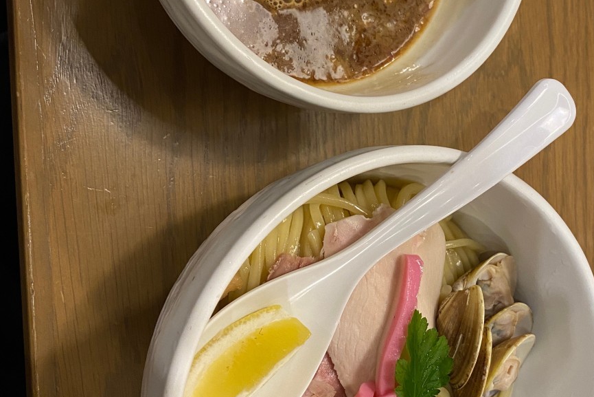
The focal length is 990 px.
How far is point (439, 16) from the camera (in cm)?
35.6
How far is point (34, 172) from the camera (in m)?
0.34
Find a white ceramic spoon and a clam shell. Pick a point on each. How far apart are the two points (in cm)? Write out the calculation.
White ceramic spoon: pixel (356, 259), depth: about 32.4 cm
Clam shell: pixel (462, 330), depth: about 35.0 cm
Difference across the image: about 4.6 cm
Depth difference = 35.0 - 32.4 = 2.6 cm
Distance = sqrt(difference across the image^2 + depth difference^2) = sqrt(4.6^2 + 2.6^2) = 5.3 cm
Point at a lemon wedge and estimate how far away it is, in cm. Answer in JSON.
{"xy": [237, 367], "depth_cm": 31.4}
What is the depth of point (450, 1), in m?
0.36
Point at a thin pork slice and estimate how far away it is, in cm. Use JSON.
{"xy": [378, 296], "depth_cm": 34.3}
